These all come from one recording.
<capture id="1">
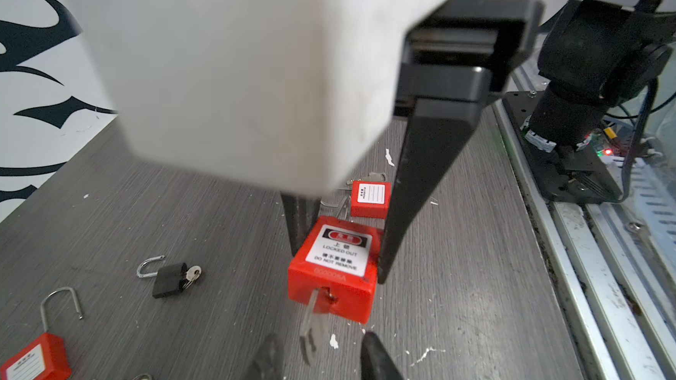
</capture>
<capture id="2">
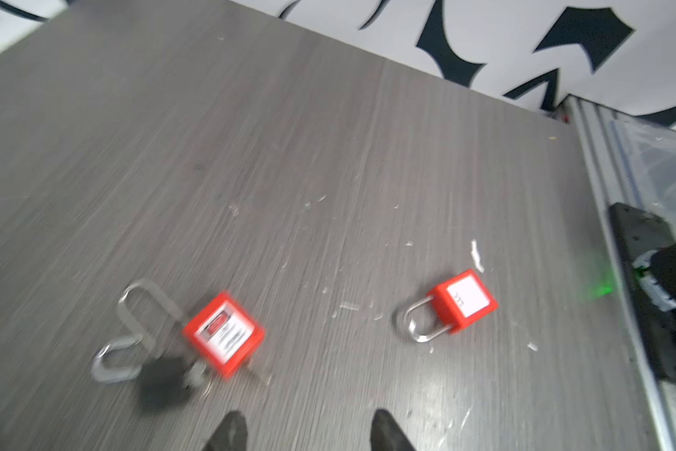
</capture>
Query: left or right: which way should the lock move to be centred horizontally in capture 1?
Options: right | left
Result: right
